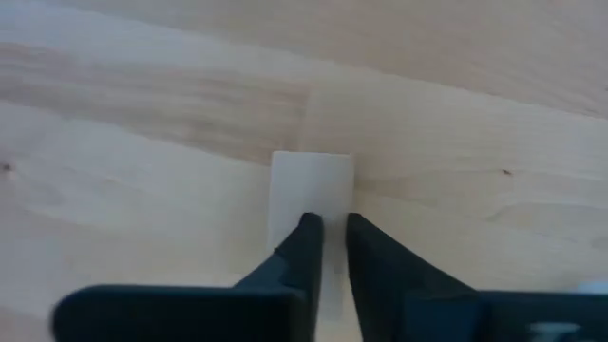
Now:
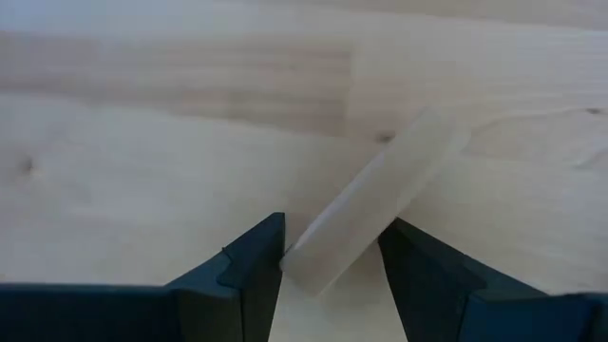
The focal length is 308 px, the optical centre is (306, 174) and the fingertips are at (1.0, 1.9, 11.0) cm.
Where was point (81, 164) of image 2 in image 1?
[56, 172]
